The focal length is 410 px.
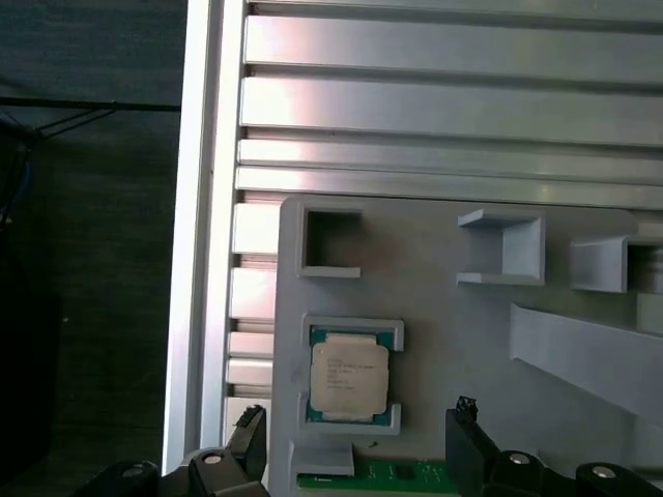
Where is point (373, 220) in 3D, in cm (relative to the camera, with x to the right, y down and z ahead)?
(2.6, -2.1, 24.7)

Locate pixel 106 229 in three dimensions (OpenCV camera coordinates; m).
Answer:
(-0.603, -0.067, 1.097)

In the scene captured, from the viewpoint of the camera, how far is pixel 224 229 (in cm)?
25.4

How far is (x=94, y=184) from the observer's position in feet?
3.621

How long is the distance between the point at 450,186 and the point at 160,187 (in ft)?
3.301

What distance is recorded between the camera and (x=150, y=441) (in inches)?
42.13

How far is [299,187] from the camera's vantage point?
0.834 ft

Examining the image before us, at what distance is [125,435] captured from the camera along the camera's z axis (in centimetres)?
107.2

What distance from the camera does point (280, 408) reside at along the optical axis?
0.800 ft

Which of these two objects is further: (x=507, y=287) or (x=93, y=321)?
(x=93, y=321)

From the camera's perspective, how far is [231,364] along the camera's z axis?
252 mm

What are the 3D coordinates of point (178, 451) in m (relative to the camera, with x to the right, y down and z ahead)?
(-0.093, 0.122, 0.250)

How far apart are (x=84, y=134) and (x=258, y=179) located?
43.18 inches

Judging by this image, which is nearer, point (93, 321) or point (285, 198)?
point (285, 198)

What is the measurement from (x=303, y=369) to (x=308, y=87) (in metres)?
0.173

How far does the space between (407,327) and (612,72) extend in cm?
20.4

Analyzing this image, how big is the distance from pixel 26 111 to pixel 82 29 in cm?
28.1

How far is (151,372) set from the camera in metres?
1.075

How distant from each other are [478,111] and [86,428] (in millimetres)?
1234

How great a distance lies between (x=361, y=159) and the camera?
0.255m
